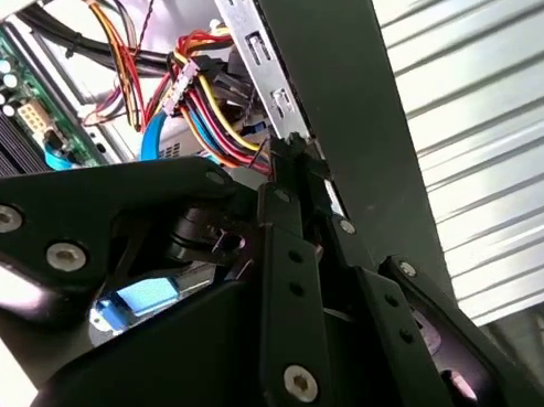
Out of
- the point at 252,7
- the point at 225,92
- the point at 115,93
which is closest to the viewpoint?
the point at 252,7

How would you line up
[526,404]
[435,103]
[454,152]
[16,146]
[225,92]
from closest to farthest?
[526,404]
[225,92]
[16,146]
[435,103]
[454,152]

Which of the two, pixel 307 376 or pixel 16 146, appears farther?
pixel 16 146

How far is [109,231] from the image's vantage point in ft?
0.26

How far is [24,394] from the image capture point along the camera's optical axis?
0.207 feet

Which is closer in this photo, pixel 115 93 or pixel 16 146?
pixel 115 93

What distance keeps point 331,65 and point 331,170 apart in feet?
0.14

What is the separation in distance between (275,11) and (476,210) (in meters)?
0.35

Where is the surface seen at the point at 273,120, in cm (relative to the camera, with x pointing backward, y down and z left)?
(-17.3, -3.3, 0.0)

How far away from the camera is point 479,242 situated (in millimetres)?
450

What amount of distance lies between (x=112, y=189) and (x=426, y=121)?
33.9 centimetres

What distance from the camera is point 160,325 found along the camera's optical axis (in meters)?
0.07

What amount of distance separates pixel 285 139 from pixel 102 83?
0.663 ft

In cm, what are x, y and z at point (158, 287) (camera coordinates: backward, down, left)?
(-22.4, 4.3, 5.8)

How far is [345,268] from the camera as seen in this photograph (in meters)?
0.11

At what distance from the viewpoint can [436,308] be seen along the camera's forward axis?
10.9 centimetres

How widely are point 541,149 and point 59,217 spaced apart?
1.433ft

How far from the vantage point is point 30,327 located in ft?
0.22

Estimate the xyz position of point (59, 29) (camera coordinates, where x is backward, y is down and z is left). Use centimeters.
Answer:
(-23.8, -9.7, 11.8)

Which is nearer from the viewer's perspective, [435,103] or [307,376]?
[307,376]

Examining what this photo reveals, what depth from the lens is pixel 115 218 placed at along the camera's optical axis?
0.08 m

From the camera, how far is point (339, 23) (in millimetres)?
152

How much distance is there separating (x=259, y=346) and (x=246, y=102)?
0.715 ft
